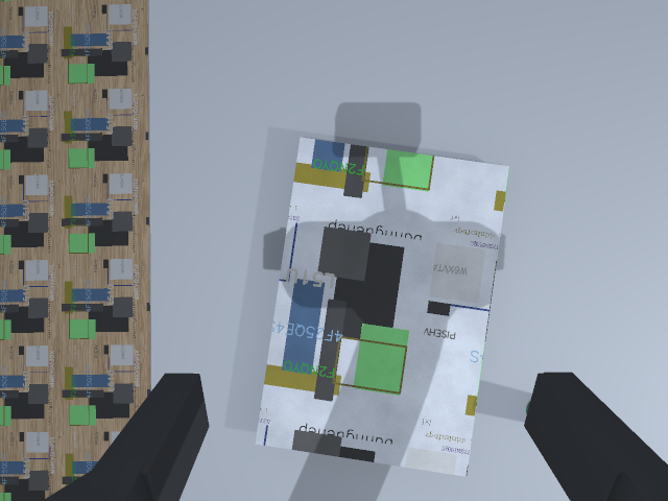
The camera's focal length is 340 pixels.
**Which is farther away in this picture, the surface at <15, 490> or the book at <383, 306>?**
surface at <15, 490>

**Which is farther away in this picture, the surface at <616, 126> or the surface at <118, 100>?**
surface at <118, 100>

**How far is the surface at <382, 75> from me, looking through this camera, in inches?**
11.5

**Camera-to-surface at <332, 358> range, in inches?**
10.6

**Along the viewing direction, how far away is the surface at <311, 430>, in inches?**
10.6

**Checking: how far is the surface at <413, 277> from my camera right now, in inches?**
10.6

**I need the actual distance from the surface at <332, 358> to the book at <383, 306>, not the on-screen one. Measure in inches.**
2.3

